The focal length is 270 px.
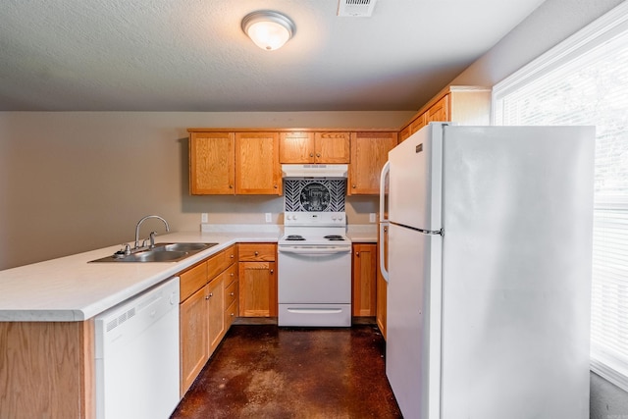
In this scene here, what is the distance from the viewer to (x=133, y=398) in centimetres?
122

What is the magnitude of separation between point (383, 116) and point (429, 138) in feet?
7.70

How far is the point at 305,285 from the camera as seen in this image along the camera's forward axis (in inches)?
109

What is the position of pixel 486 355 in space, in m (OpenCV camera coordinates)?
(0.75, 0.64, 1.20)

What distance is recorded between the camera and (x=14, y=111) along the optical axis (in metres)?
3.29

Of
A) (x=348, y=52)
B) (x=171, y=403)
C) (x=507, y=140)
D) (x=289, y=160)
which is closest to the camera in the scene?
(x=507, y=140)

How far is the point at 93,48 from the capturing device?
1.96m

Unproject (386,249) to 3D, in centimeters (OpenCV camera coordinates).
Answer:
(62, 35, 237)

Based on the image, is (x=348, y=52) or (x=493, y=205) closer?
(x=493, y=205)

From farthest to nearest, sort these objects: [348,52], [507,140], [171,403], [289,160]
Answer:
[289,160], [348,52], [171,403], [507,140]

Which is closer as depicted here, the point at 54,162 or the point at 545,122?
the point at 545,122

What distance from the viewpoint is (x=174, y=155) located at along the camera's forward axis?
3.36 meters

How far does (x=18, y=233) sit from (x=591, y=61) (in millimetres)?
5402

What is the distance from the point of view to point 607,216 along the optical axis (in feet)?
4.05

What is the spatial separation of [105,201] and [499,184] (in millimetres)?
4024

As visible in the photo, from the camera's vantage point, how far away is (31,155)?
332 centimetres

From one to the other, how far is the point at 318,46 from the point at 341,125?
1.47 m

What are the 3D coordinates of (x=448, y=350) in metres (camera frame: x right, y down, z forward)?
(0.59, 0.62, 1.20)

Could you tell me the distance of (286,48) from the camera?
195 cm

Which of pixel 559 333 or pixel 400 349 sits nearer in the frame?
pixel 559 333

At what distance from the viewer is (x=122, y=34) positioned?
1.79 meters

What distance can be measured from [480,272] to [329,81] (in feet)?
6.63

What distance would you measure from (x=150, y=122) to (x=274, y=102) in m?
1.58
